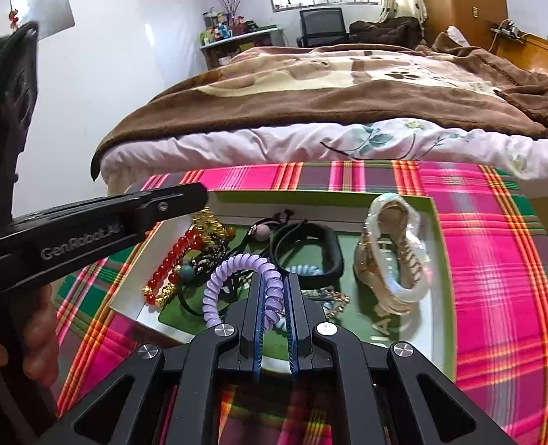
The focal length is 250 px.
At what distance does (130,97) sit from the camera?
1.287 m

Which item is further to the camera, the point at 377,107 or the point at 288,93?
the point at 288,93

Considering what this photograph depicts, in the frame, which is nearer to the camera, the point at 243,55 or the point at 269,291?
the point at 269,291

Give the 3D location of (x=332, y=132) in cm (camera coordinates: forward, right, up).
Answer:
(45.6, 11.5, 17.7)

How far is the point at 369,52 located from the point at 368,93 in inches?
39.29

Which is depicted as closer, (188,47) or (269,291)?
(269,291)

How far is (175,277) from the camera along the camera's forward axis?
20.1 cm

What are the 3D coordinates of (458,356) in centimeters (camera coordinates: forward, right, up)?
(11.5, 12.5, -9.2)

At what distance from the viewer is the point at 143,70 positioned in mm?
1341

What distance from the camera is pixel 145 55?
131.3 cm

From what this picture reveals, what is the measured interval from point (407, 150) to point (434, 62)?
1.022 metres

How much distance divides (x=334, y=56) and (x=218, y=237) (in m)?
1.354

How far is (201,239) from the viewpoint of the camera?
0.222 m

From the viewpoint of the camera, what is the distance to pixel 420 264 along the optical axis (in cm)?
13.7

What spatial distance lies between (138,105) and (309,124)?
1.461 meters

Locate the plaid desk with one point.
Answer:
(495, 271)

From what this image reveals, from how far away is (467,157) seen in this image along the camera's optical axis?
1.171 feet

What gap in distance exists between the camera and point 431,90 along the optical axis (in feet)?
1.917
